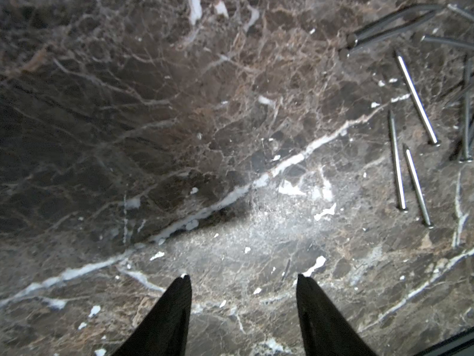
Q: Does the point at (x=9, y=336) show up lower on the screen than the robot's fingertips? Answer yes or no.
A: Yes.
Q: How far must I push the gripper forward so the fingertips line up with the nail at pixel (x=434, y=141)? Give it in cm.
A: About 8 centimeters.
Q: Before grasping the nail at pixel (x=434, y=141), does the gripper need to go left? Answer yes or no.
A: no
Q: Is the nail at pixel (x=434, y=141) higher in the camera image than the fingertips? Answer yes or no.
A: Yes.
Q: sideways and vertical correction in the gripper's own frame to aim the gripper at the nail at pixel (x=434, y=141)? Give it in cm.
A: Right: 14 centimeters, up: 4 centimeters.
